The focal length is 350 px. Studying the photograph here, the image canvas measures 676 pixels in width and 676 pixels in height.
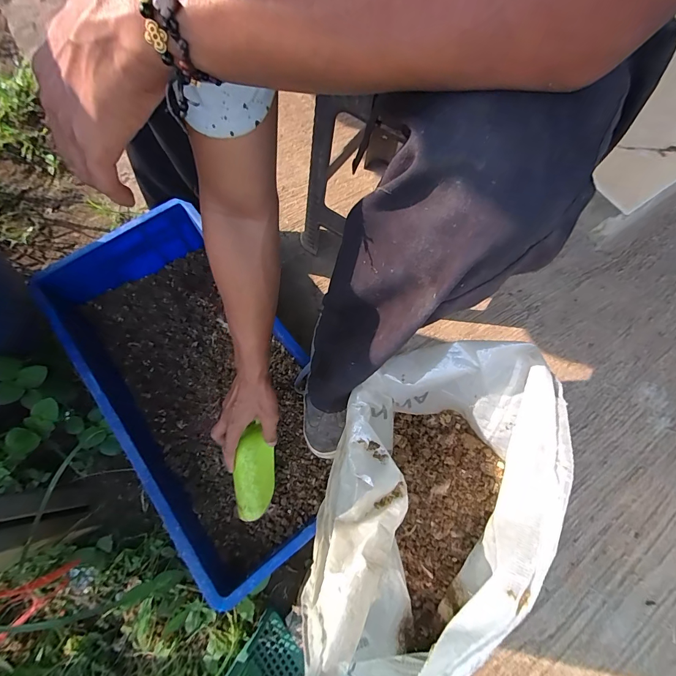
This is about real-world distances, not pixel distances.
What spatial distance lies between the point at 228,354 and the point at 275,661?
56.2 cm

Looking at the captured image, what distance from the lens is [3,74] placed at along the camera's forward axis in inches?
42.81

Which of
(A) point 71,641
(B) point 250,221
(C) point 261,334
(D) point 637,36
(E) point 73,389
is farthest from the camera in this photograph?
(E) point 73,389

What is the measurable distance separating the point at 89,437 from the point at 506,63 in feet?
2.605

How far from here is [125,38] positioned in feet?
0.586

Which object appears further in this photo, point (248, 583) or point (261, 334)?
point (248, 583)

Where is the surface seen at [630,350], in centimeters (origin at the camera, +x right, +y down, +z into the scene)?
(71.2, 3.1, 85.8)

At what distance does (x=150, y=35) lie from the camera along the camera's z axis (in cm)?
17.4

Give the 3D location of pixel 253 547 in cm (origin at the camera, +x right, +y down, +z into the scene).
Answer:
(-13.9, 34.6, 58.3)

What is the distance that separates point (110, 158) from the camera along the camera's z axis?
0.231m

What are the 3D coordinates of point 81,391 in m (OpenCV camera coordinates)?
(-0.546, 0.114, 0.751)

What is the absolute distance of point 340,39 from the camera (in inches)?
6.54

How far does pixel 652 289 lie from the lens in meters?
0.903

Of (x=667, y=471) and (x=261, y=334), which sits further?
(x=667, y=471)

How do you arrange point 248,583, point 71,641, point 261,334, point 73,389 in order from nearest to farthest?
1. point 261,334
2. point 248,583
3. point 71,641
4. point 73,389

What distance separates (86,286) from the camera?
725 mm

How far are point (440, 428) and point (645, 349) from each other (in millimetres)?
703

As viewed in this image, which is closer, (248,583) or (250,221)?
(250,221)

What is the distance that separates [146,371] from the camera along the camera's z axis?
2.405ft

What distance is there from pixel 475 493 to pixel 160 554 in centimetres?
57.9

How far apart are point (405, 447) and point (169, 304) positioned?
61.4cm

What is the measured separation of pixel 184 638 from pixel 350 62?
836 millimetres

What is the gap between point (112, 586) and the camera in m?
0.626
